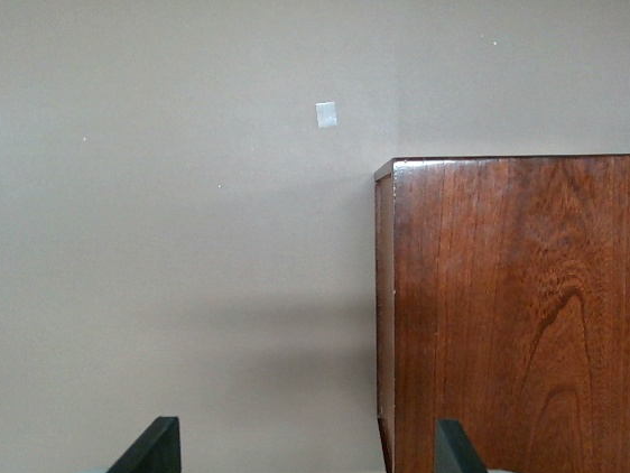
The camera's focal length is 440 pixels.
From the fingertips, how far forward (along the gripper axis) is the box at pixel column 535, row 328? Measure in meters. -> about 0.213 meters
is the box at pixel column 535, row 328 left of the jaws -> nope
